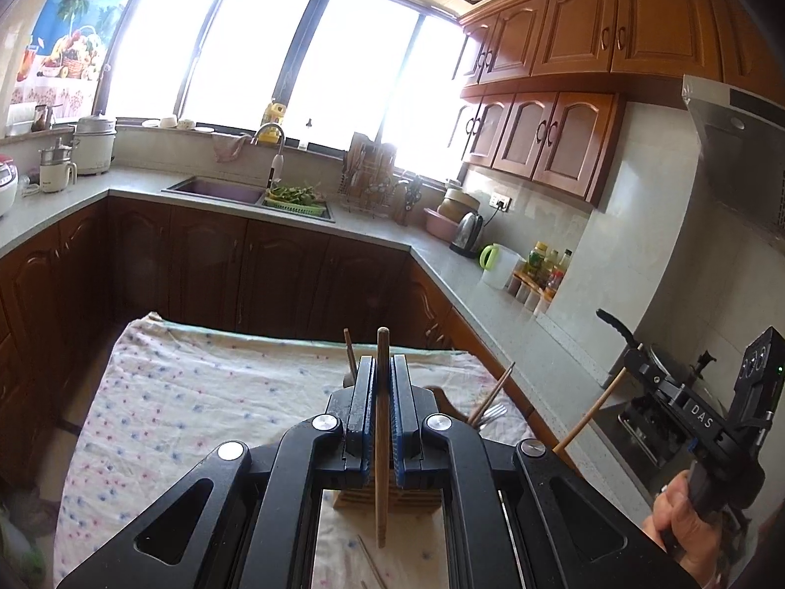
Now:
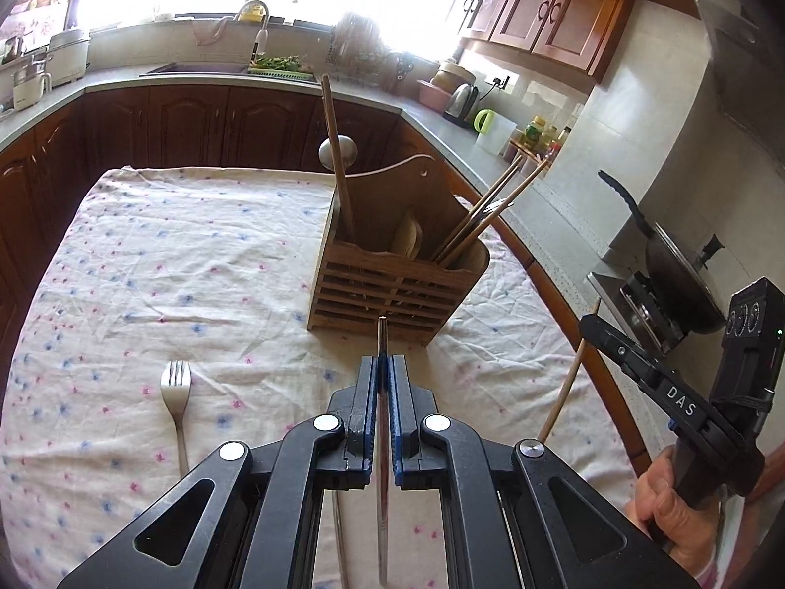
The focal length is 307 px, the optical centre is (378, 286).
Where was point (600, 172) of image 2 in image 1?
[598, 311]
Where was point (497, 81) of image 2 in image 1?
[500, 204]
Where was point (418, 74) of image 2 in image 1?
[425, 202]
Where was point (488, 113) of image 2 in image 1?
[493, 248]
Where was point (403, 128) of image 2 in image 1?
[412, 267]
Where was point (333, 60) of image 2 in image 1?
[345, 191]
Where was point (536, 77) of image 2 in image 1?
[537, 195]
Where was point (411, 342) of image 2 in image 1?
[419, 512]
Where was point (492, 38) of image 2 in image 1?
[494, 165]
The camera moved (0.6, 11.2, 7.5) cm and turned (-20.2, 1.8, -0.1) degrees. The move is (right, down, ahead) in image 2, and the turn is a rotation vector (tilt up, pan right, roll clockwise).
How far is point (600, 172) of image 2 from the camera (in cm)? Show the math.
Same point in image 1: (598, 311)
Lens distortion: too large to triangulate
Depth ≈ 54.8 cm
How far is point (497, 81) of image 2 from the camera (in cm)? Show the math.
Same point in image 1: (500, 204)
Lens distortion: too large to triangulate
Depth ≈ 131.3 cm
